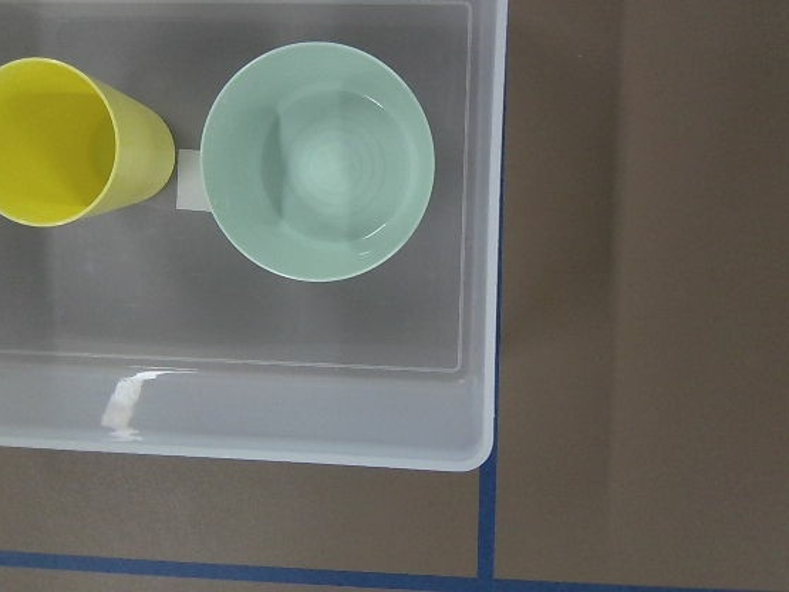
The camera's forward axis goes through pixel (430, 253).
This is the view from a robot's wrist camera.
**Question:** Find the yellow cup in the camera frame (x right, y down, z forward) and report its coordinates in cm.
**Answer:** (-20.1, -5.7, 36.6)

